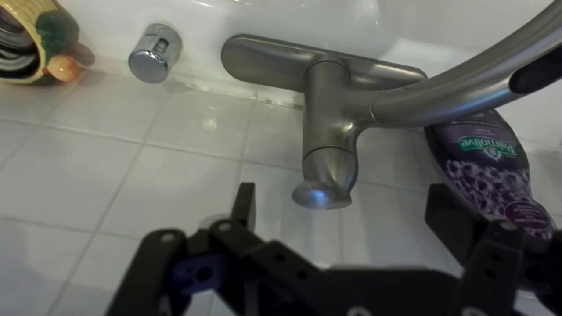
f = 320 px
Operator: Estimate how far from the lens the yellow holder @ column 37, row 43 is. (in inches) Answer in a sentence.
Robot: The z-distance from the camera to the yellow holder @ column 37, row 43 is 12.8 inches.
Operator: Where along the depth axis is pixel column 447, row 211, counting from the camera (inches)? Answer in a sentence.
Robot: The camera sees pixel column 447, row 211 at a depth of 5.5 inches.
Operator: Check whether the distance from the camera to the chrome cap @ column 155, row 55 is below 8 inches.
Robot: no
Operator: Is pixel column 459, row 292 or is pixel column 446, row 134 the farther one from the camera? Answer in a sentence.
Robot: Measured from the camera, the farther of pixel column 459, row 292 and pixel column 446, row 134 is pixel column 446, row 134.
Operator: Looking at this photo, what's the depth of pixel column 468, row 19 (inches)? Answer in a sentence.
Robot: Pixel column 468, row 19 is at a depth of 13.8 inches.
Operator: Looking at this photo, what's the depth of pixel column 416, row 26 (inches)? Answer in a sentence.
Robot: By my estimate, pixel column 416, row 26 is 14.1 inches from the camera.
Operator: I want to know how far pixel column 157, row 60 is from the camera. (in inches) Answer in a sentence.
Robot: Pixel column 157, row 60 lies at roughly 13.0 inches from the camera.
